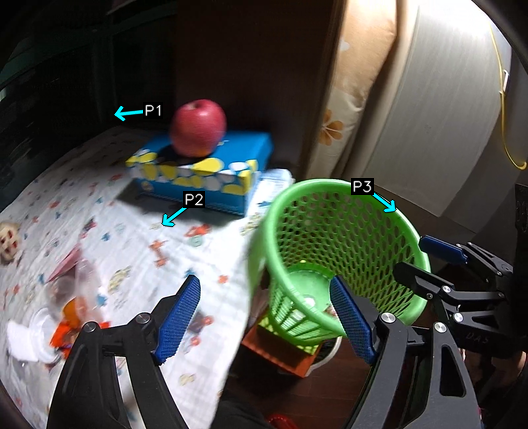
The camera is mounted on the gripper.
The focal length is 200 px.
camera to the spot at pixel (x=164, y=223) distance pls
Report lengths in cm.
The z-distance from the camera to the spot at pixel (x=164, y=223) is 30.9 centimetres.
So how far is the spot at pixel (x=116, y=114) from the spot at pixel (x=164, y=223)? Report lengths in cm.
The Euclidean distance from the spot at pixel (x=116, y=114) to the spot at pixel (x=164, y=223) measures 65.7 centimetres.
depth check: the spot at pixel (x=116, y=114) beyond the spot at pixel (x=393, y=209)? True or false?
true
